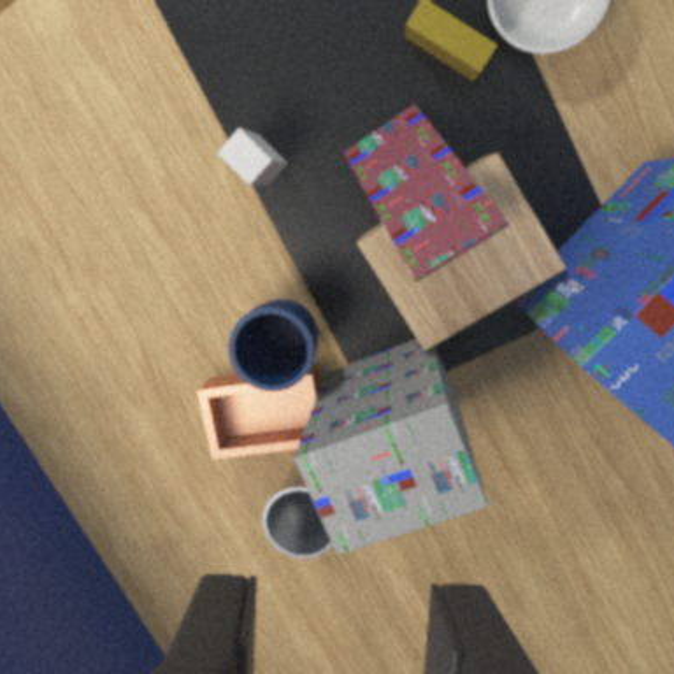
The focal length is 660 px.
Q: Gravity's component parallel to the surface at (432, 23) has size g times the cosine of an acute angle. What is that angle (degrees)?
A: 90°
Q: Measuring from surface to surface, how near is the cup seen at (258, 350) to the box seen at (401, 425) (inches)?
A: 0.9 inches
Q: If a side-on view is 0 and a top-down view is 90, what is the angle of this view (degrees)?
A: 76°
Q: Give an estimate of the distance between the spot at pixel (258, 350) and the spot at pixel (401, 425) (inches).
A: 8.2 inches
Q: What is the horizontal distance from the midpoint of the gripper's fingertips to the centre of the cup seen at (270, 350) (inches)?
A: 3.9 inches
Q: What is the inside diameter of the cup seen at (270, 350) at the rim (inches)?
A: 2.4 inches
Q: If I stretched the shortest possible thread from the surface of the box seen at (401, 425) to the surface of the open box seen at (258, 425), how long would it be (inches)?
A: 0.2 inches
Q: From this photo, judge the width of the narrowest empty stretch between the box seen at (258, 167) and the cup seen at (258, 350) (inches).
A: 3.8 inches
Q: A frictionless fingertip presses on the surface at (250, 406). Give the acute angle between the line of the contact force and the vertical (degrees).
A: 0°
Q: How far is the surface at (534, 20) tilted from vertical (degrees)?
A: 89°
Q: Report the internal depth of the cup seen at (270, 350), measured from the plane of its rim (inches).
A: 3.5 inches
